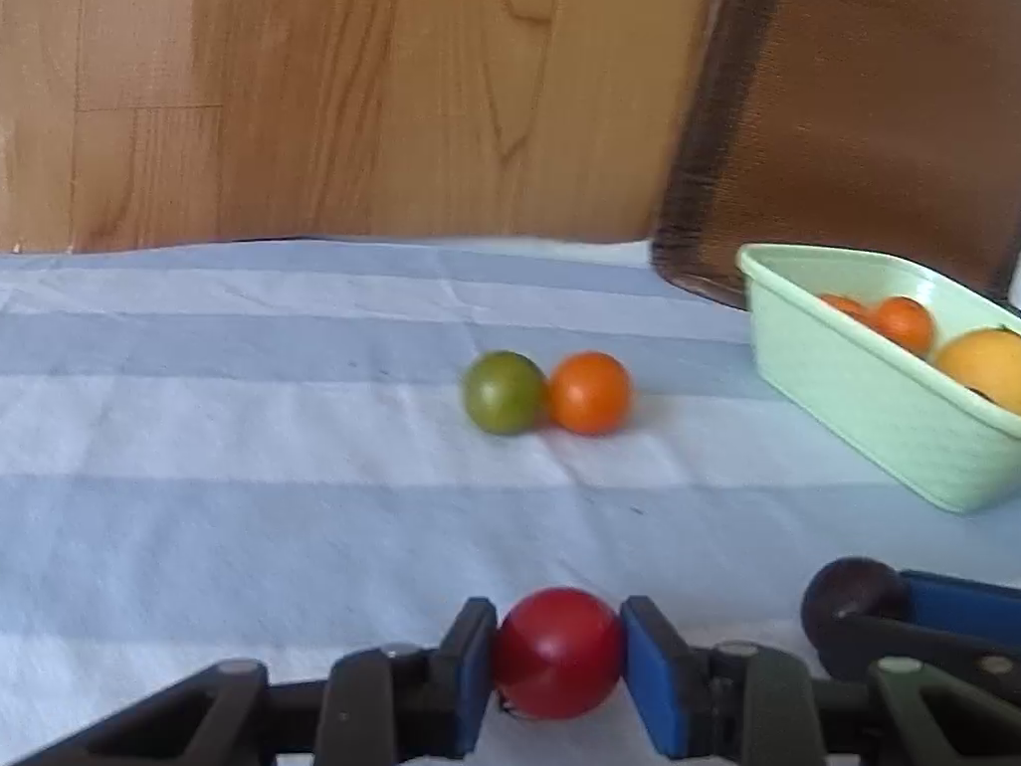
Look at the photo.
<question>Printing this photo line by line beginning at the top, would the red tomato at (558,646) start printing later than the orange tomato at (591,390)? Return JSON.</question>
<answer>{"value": "yes"}</answer>
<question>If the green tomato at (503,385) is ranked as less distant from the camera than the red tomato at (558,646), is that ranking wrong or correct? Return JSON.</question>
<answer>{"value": "wrong"}</answer>
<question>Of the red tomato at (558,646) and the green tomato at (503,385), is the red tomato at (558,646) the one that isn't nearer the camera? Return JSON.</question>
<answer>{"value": "no"}</answer>
